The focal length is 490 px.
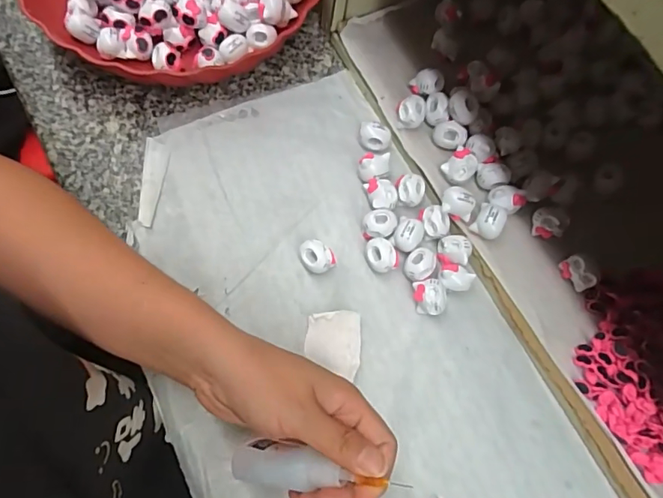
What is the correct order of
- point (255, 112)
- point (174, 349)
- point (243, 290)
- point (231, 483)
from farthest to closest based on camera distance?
1. point (255, 112)
2. point (243, 290)
3. point (231, 483)
4. point (174, 349)

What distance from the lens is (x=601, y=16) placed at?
0.399 m

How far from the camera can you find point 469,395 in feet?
1.119

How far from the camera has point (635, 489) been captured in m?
0.318

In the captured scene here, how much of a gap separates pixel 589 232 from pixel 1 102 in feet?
2.370

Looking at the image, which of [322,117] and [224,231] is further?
[322,117]

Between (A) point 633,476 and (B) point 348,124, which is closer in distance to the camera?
(A) point 633,476

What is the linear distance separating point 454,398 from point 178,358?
0.620ft

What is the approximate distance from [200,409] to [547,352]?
23.9 centimetres

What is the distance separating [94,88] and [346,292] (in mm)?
264

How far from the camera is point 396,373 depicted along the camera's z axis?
13.48 inches

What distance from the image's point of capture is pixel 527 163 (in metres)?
0.375

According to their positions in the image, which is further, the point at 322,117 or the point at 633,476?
the point at 322,117

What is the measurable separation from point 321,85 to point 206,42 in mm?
100

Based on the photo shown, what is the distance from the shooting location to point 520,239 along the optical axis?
370 millimetres

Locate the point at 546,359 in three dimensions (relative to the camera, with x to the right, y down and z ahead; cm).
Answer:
(15.0, 7.7, 34.2)

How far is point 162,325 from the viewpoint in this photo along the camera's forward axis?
265 millimetres

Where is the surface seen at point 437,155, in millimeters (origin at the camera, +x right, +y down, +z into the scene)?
(82, -73, 381)

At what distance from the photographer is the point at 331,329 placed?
13.35 inches

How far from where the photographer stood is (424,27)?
41.7 centimetres

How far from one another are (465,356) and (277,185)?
18.8 cm

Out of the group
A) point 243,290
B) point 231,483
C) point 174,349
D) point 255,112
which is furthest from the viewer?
point 255,112

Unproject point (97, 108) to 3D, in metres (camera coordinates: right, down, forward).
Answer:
(-0.189, -0.113, 0.394)
